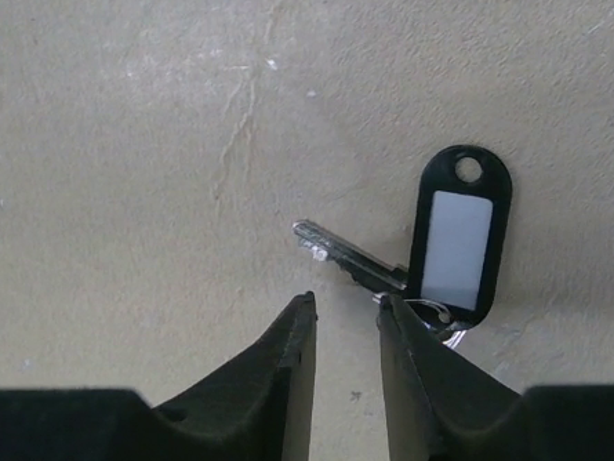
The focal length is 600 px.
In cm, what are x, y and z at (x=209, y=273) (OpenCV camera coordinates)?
(-2.7, 1.2, 17.3)

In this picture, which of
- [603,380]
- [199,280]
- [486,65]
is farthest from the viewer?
[199,280]

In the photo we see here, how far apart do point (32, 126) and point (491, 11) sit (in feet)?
0.41

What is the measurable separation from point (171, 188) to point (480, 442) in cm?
13.5

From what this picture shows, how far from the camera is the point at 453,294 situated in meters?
0.15

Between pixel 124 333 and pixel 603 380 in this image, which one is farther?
pixel 124 333

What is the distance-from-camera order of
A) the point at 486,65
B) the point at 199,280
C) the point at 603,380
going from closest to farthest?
the point at 486,65
the point at 603,380
the point at 199,280

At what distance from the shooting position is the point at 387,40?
0.14 m

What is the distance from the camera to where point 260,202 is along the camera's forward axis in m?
0.16

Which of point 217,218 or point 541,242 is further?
point 217,218

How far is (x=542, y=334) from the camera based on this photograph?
0.15 metres

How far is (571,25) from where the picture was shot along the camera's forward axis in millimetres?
123

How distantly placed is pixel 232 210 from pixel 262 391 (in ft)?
0.26

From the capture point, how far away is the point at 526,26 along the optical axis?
12.5 cm

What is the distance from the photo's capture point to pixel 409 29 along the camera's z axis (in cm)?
13.3

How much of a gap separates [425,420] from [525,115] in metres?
0.08

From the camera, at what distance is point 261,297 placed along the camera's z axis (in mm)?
171

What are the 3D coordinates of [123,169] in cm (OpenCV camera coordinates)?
(-5.0, -1.7, 16.8)

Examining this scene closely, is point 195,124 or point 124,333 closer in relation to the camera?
point 195,124

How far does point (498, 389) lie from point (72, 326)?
14.8cm

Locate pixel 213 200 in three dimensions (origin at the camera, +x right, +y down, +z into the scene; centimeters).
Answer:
(-2.5, -0.8, 16.4)

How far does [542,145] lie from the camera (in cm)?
13.4

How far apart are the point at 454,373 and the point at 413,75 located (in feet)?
0.24
